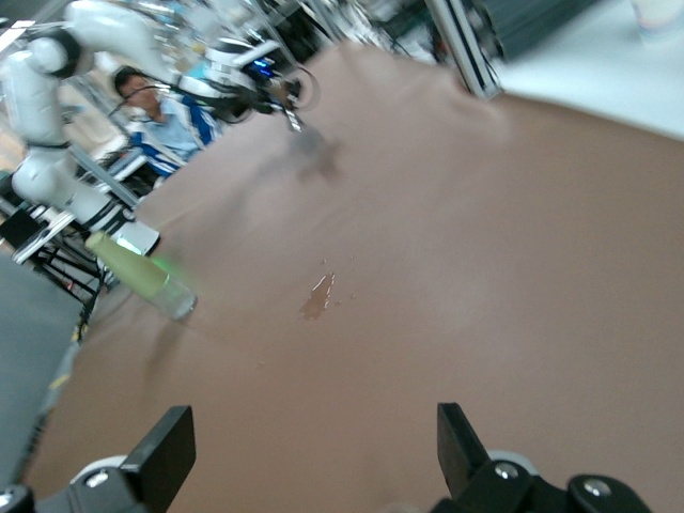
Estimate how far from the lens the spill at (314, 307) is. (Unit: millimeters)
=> 656 mm or so.
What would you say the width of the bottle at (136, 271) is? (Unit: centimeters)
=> 6.8 cm
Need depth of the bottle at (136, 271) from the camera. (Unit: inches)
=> 31.6 in, roughly.
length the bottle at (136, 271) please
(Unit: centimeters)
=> That's around 24.0 cm.
